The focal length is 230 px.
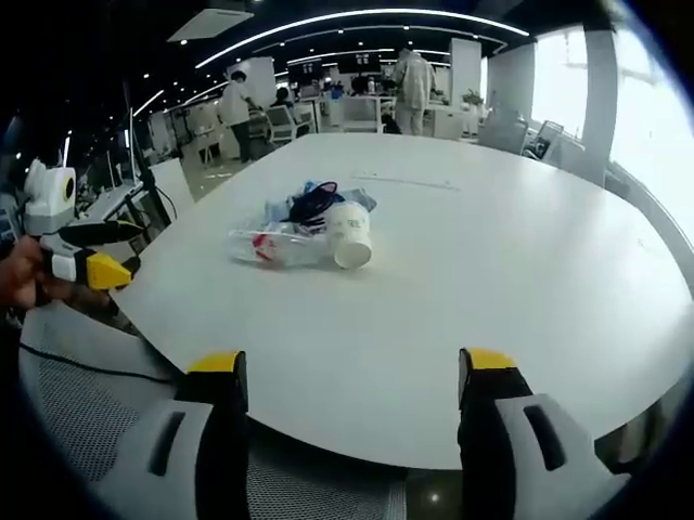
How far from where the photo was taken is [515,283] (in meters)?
0.279

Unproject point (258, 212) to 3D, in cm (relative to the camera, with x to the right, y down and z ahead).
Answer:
(-20.5, -9.8, 47.8)

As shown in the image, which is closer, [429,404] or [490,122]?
[429,404]

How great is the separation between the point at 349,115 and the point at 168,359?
2.608 meters

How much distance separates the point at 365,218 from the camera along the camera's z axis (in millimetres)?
339

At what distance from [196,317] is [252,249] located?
14.4 cm

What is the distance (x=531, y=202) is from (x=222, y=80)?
19.849ft

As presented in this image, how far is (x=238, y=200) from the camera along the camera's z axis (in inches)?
21.35

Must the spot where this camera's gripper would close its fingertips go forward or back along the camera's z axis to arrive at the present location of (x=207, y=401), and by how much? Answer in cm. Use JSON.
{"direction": "back", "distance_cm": 6.8}

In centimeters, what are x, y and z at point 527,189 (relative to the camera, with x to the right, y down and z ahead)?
(54.8, -20.9, 53.2)

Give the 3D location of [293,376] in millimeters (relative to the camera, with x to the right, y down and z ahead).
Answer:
(-60, 127, 213)

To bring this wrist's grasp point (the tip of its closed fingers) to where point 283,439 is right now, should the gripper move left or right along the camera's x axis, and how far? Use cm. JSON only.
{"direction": "left", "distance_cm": 7.5}

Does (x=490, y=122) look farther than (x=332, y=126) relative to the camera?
No

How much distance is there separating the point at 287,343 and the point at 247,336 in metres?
0.055

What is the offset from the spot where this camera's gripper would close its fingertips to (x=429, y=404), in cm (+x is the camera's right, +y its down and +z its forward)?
(6.6, 8.9, 5.2)

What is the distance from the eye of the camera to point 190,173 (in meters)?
3.665

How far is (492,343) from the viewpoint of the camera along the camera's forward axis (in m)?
0.217

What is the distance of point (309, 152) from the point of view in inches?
32.43

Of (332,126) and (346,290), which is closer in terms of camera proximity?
(346,290)

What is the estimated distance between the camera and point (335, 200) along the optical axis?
0.387 m

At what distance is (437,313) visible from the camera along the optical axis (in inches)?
10.23

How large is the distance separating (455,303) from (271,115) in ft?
10.316

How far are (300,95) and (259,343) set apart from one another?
3.862 meters

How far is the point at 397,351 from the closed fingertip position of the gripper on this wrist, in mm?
118

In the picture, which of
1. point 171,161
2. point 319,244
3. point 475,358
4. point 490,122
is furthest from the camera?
point 490,122

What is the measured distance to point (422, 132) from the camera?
2398mm

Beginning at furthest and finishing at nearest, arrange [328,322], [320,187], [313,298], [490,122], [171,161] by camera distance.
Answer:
1. [490,122]
2. [171,161]
3. [320,187]
4. [313,298]
5. [328,322]
